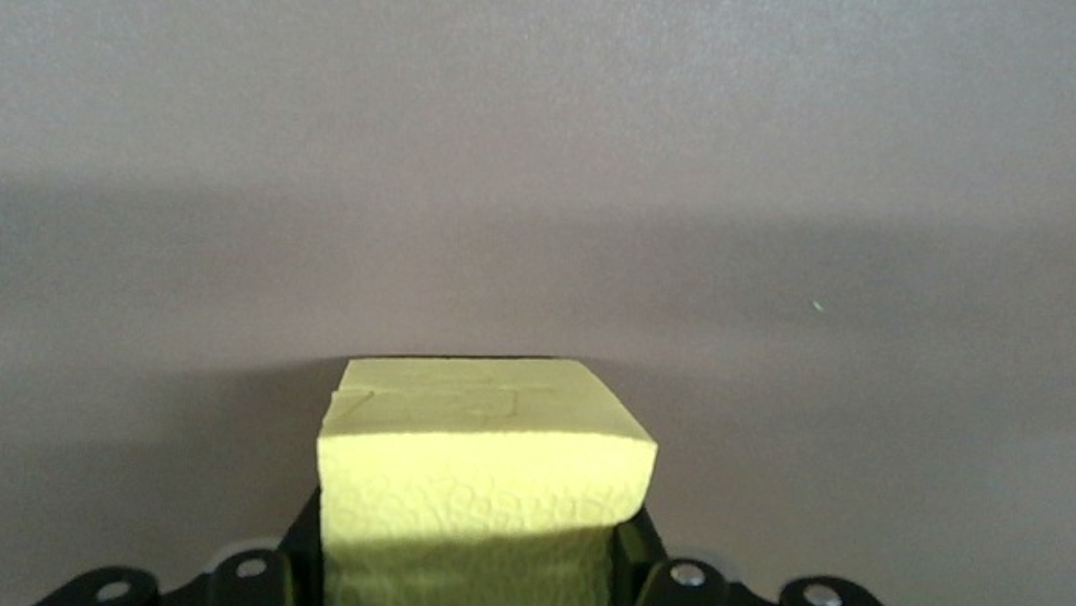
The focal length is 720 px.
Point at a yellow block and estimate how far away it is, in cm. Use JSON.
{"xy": [480, 479], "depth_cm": 12.5}
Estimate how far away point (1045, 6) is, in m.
0.199
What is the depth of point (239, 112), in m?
0.170
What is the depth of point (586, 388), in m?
0.163
